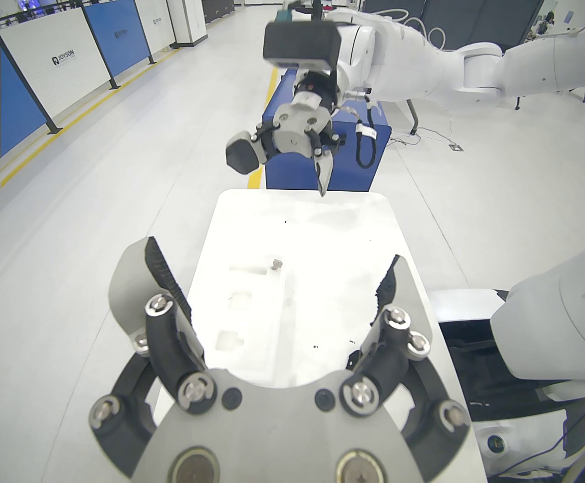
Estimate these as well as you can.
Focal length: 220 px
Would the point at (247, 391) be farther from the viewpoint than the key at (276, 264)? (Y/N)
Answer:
N
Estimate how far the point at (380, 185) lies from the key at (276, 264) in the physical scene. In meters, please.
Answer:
1.621
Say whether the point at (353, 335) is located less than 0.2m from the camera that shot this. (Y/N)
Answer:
N
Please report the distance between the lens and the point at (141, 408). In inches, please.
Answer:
2.7
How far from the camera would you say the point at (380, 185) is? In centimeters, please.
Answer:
181.7
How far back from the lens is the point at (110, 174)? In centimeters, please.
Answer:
186.0
